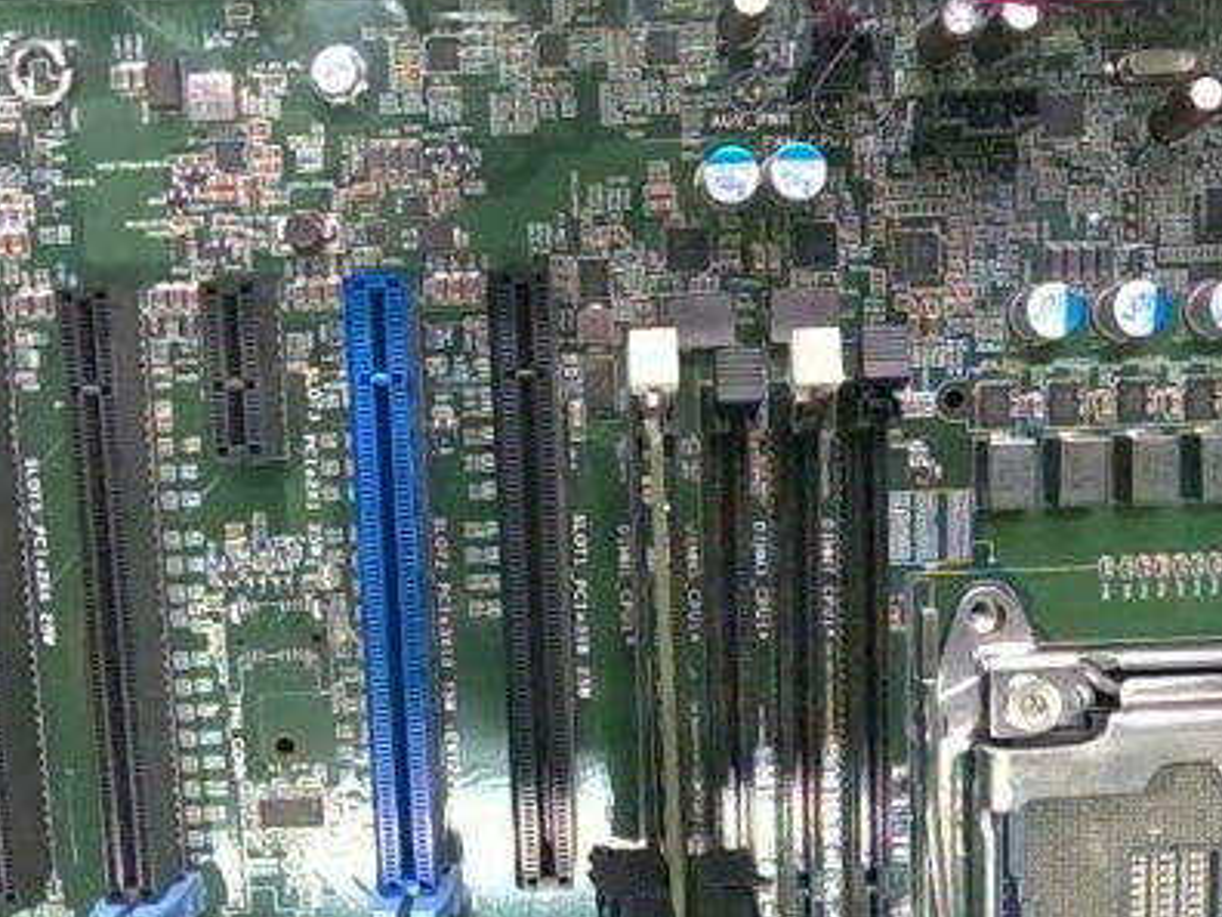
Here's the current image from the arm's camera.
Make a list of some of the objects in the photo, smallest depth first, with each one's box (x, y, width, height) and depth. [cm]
- cylindrical capacitor: [1092, 278, 78, 65], 17.3 cm
- cylindrical capacitor: [1006, 281, 80, 65], 17.4 cm
- black memory slot: [59, 287, 123, 608], 17.7 cm
- black memory slot: [491, 275, 83, 611], 18.1 cm

